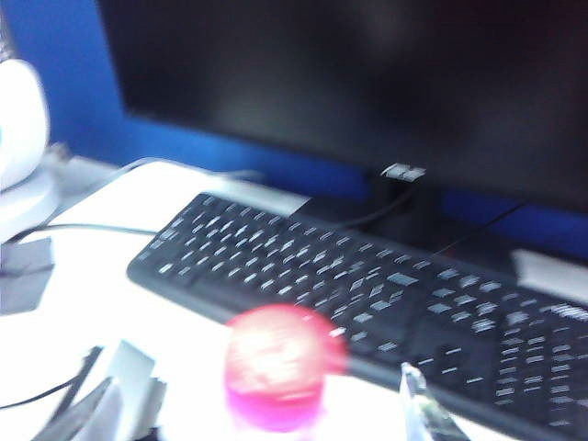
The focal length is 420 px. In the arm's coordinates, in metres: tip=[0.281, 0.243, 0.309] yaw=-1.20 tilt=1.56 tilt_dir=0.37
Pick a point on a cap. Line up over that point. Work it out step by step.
Cap: pixel (277, 367)
Going straight down, the gripper lands at: (262, 415)
Error right in the picture ≈ 0.004 m
Error up in the picture ≈ 0.009 m
Picture right, in the arm's axes = (cos(yaw), sin(yaw)) = (cos(-1.20), sin(-1.20)) = (0.362, -0.932)
Picture up, in the arm's axes = (-sin(yaw), cos(yaw)) = (0.932, 0.362)
Move = error right × picture right + error up × picture up = 0.004 × (0.362, -0.932) + 0.009 × (0.932, 0.362) = (0.010, 0.000) m
Goal = tip + move = (0.281, 0.243) + (0.010, 0.000) = (0.291, 0.243) m
Distance to move = √(0.010² + 0.000²) = 0.010 m
Lined up to begin with (within 0.02 m)? 0.010 < 0.02, so yes
